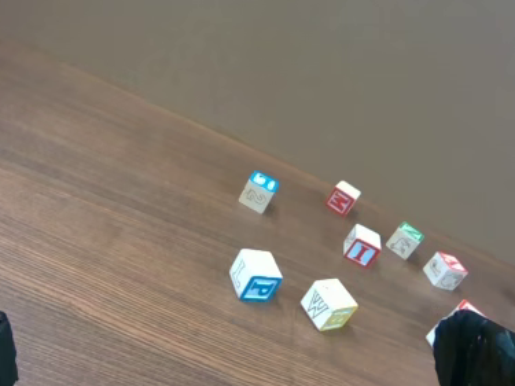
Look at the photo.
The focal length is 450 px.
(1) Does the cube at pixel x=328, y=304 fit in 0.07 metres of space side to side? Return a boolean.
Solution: True
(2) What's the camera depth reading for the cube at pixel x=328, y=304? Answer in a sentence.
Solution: The cube at pixel x=328, y=304 lies at roughly 0.365 metres from the camera.
